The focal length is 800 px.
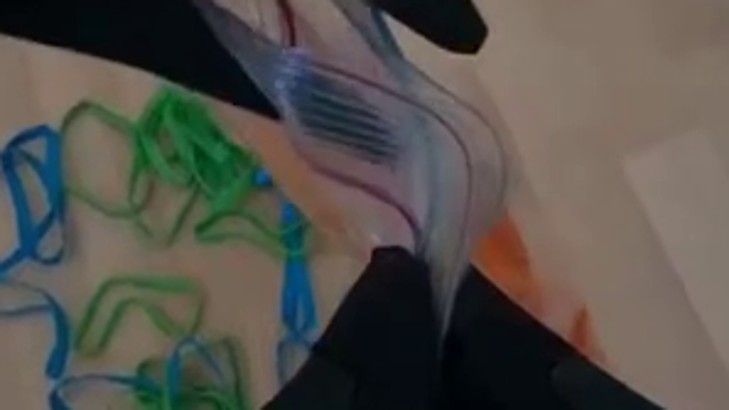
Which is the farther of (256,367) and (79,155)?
(79,155)

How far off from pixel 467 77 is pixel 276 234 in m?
0.123

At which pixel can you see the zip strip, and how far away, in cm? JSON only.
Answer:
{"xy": [349, 123], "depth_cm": 11.0}

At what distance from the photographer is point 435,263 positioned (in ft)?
0.326

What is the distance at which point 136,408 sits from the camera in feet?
1.216

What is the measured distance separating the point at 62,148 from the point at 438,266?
0.346m

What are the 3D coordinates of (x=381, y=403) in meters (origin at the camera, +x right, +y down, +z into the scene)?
(0.001, 0.016, 0.066)

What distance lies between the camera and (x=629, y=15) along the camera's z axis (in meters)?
0.398

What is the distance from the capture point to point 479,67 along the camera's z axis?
0.398m

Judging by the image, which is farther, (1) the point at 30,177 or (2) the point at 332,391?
(1) the point at 30,177

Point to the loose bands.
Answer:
(148,283)

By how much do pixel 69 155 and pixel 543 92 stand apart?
241 millimetres

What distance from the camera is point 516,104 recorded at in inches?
15.43

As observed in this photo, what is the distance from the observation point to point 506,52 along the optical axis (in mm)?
398

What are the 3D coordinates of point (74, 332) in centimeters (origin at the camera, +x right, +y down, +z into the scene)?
(-13.8, 6.0, 38.1)

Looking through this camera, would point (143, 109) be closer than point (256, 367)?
No

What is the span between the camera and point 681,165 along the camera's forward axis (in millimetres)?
380

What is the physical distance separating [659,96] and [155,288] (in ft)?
0.858

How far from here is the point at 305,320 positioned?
37.5 centimetres
